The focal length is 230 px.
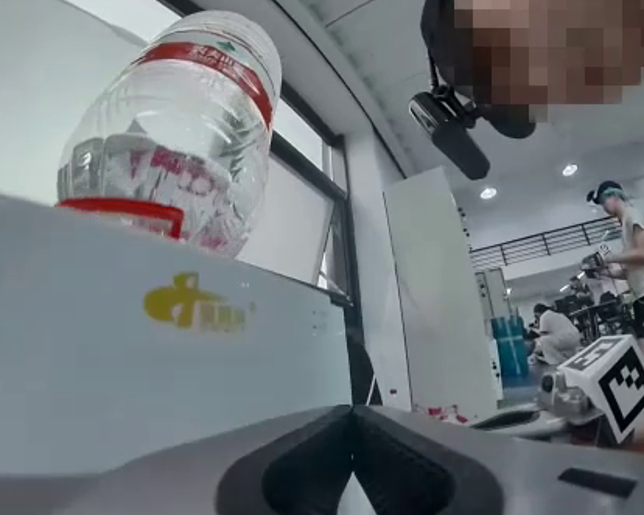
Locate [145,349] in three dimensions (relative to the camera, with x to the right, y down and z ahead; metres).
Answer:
(-0.076, 0.036, 0.084)

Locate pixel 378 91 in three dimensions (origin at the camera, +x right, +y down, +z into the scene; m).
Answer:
(0.451, -1.468, 1.835)

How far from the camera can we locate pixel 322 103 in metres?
1.686

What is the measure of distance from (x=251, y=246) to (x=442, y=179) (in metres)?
1.150

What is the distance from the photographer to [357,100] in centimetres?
172.7

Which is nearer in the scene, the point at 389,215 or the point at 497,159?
the point at 389,215

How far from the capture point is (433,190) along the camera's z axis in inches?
51.86

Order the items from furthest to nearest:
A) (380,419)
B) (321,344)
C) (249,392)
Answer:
(321,344), (249,392), (380,419)

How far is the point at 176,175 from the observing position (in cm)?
17.5

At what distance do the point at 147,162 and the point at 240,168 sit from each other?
9.0 centimetres

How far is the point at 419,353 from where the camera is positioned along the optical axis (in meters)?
1.059

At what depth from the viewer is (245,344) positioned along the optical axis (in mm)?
125

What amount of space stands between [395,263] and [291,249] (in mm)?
591

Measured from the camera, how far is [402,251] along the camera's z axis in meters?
1.310

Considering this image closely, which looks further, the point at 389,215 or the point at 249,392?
the point at 389,215

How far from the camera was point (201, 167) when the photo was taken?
19.0 centimetres

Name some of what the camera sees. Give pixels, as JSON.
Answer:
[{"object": "clear bottle", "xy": [171, 129]}]

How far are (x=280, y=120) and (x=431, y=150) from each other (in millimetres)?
1761
